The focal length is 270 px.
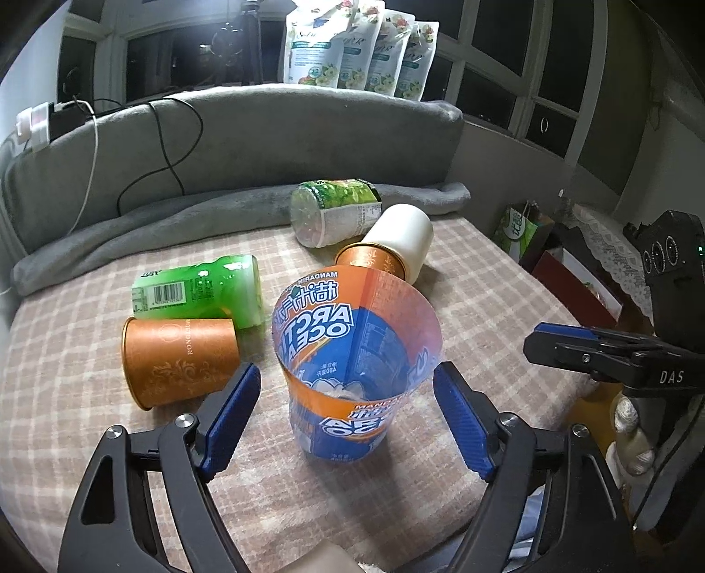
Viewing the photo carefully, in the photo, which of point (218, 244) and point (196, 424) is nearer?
point (196, 424)

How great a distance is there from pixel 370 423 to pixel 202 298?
15.9 cm

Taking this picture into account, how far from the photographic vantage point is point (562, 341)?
0.11 metres

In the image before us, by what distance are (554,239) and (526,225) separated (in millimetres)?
239

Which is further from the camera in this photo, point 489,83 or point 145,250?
point 489,83

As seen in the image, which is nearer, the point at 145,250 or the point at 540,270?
the point at 145,250

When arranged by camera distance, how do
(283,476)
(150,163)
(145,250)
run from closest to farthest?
(283,476) → (150,163) → (145,250)

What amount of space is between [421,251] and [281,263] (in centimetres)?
15.9

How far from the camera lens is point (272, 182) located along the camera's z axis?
14.24 inches

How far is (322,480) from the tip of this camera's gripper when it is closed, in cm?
9.5

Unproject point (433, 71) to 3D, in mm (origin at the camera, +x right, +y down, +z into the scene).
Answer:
(437, -1126, 981)

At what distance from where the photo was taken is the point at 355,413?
3.55 inches

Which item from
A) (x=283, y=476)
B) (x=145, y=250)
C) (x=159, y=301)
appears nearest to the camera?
(x=283, y=476)

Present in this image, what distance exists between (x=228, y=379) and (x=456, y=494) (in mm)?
186

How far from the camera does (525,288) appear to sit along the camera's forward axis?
13.41 inches

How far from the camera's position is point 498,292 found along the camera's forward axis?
0.33m

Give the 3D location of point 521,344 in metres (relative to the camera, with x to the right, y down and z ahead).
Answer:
(0.200, 0.059, 0.262)

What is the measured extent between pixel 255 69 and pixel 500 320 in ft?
1.66

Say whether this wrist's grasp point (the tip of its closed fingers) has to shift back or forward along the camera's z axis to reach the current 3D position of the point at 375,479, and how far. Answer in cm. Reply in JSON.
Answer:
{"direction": "forward", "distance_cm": 2.4}

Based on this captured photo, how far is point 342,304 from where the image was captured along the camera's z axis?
0.399ft

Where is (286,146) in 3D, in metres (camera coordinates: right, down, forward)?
(-0.085, -0.205, 0.333)

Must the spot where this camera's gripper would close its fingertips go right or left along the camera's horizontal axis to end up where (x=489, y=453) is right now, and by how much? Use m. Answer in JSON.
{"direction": "right", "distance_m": 0.042}

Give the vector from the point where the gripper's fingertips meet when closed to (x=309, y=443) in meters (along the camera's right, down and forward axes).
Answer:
(-0.020, 0.048, 0.002)

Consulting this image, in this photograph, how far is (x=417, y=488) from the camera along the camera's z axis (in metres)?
0.15

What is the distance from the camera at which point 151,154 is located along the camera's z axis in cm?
24.7

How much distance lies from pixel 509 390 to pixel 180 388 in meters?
0.28

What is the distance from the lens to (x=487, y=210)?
0.62 metres
